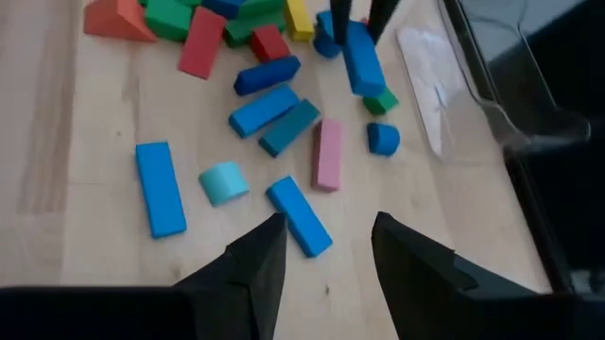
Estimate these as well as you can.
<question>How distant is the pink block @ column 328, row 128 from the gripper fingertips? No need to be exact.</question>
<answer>23 cm</answer>
